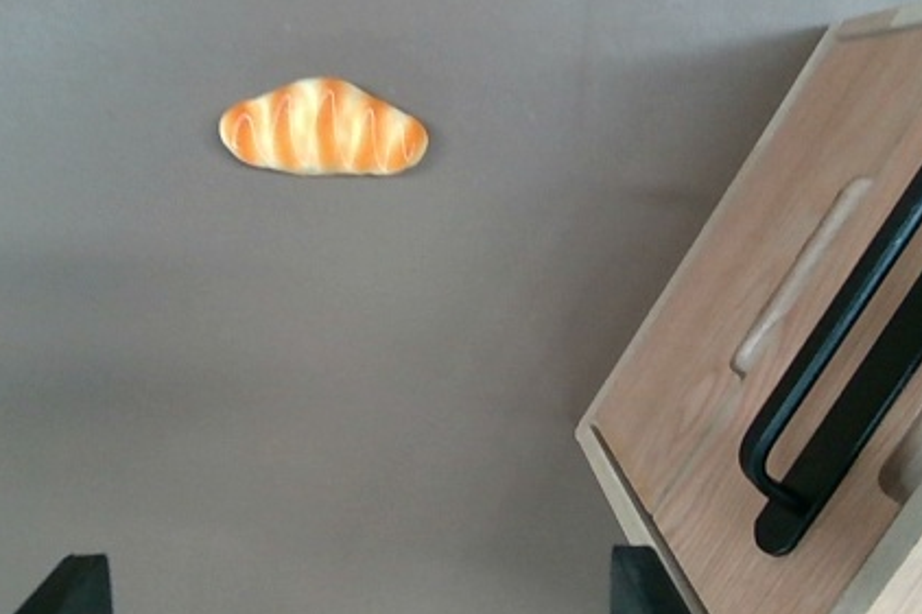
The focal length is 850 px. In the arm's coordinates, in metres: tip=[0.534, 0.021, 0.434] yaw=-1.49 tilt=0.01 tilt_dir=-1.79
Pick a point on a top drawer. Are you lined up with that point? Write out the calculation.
Top drawer: at (805, 370)
Going straight down, the gripper lands at: (391, 224)
Gap right in the picture ≈ 0.170 m
Gap up in the picture ≈ -0.027 m
Picture right, in the arm's axes = (cos(yaw), sin(yaw)) = (cos(-1.49), sin(-1.49)) = (0.081, -0.997)
Picture up, in the arm's axes = (-sin(yaw), cos(yaw)) = (0.997, 0.081)
Move = gap right × picture right + gap up × picture up = 0.170 × (0.081, -0.997) + (-0.027) × (0.997, 0.081) = (-0.013, -0.172) m
Target = tip + move = (0.534, 0.021) + (-0.013, -0.172) = (0.521, -0.151) m
Distance to move = √((-0.013)² + (-0.172)²) = 0.172 m
Lined up (within 0.02 m)? 0.172 ≥ 0.02, so no
